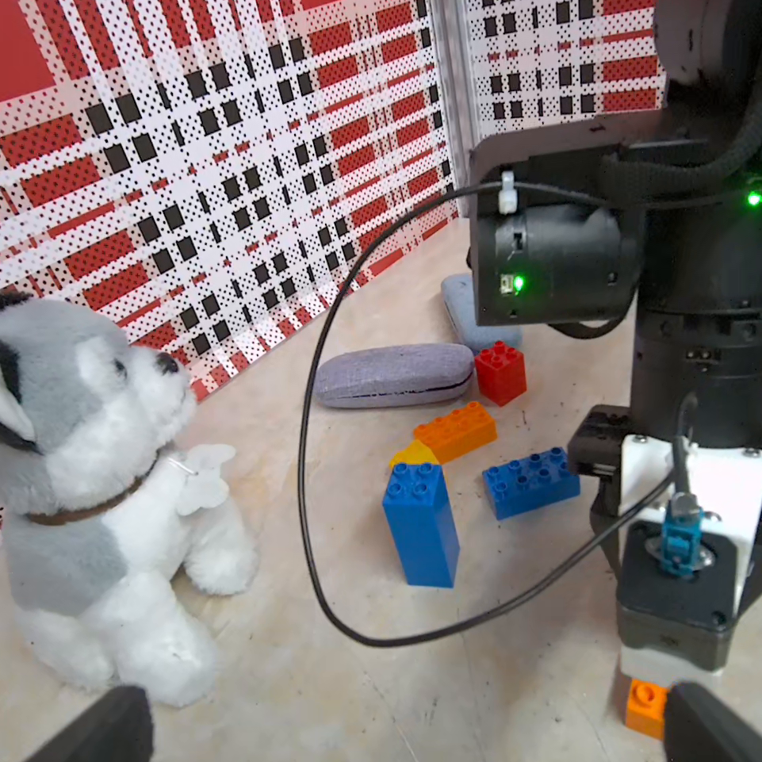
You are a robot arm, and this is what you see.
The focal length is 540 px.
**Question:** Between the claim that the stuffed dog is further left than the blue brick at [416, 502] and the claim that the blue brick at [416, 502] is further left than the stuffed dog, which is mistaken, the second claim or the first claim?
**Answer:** the second claim

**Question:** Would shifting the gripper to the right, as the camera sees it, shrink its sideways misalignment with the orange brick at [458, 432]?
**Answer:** yes

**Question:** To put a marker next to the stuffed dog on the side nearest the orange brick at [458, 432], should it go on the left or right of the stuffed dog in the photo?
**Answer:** right

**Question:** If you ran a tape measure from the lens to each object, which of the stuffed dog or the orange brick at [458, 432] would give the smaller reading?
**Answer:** the stuffed dog

